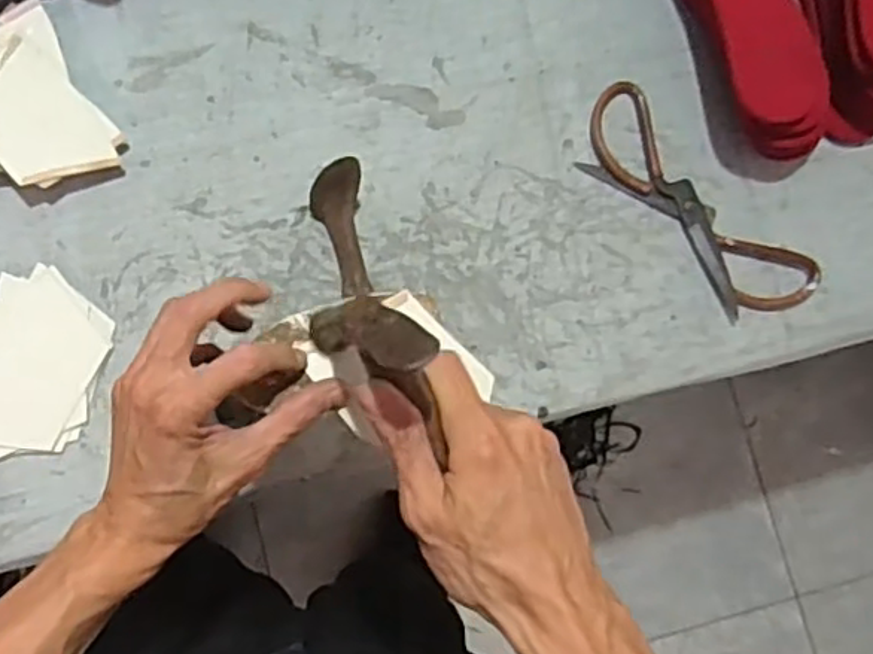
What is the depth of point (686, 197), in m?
0.67
